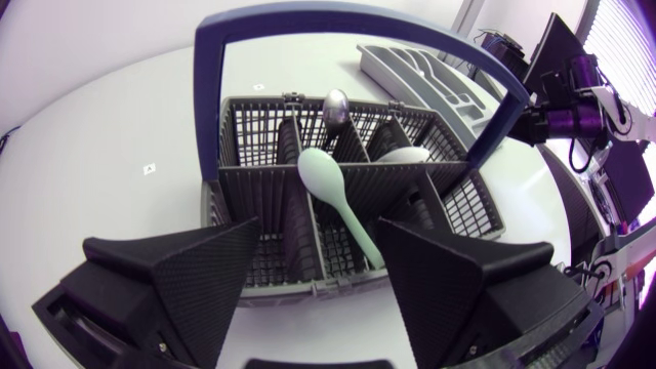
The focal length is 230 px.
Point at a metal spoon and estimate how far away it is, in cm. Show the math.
Position in the image: (335, 103)
Endpoints: (335, 137), (336, 89)
Apparent size = √((336 − 335)² + (137 − 89)²) = 48 px
Real size ≈ 4.3 cm
Distance = focal length × real size ÷ apparent size = 230 × 4.3 ÷ 48 = 20.6 cm
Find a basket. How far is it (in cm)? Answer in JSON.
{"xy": [311, 264], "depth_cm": 12.8}
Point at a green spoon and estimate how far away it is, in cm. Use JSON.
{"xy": [320, 170], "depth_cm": 14.2}
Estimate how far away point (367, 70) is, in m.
0.483
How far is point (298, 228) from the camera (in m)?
0.144
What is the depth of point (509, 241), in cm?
27.9
